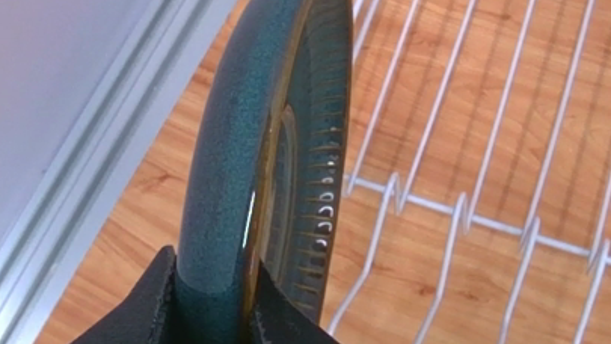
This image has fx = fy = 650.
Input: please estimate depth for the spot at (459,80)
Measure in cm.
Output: Maybe 39.4 cm.
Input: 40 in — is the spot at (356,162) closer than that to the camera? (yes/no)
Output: Yes
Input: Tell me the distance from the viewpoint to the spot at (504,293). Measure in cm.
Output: 35.0 cm, roughly.
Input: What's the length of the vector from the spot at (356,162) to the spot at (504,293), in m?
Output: I get 0.102 m.
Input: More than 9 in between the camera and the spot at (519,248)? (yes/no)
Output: Yes
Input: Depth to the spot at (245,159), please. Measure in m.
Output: The spot at (245,159) sits about 0.106 m away.
